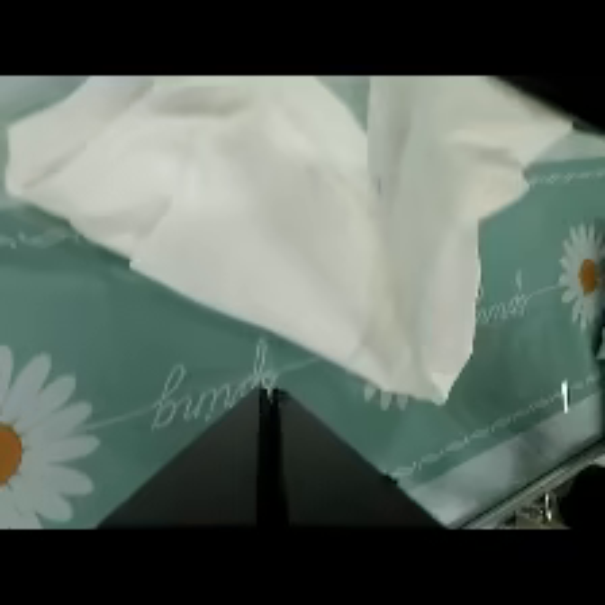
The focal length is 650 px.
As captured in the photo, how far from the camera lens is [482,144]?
23.39 inches

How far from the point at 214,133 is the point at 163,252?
0.090m

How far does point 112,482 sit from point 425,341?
0.285 metres

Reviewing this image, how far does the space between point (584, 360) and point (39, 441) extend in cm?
57.6

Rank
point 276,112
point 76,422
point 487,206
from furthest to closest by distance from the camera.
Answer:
point 487,206 > point 276,112 > point 76,422

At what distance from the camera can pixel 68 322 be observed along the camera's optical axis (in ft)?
1.186

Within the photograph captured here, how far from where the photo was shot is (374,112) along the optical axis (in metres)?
0.514

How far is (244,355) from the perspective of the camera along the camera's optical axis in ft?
1.413

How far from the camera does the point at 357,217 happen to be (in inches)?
19.66

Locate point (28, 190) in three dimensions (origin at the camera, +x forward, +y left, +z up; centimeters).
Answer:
(35.3, 13.8, 6.7)

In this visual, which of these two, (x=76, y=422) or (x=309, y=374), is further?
(x=309, y=374)

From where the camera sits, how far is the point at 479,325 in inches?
23.10

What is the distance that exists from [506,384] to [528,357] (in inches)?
1.75

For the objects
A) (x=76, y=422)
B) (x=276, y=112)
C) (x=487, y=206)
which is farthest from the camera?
(x=487, y=206)

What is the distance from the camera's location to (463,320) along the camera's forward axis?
57.2 cm

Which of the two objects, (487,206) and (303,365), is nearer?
(303,365)

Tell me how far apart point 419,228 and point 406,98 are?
108 millimetres

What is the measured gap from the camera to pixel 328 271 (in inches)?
18.85

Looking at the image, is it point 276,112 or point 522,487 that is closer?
point 276,112

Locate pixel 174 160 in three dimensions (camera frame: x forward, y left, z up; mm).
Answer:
(407, 67, 96)

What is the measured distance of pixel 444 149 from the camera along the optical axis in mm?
564

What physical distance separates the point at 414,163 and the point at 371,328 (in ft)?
0.484

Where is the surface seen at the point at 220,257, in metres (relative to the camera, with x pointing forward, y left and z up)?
(0.423, 0.040, 0.036)
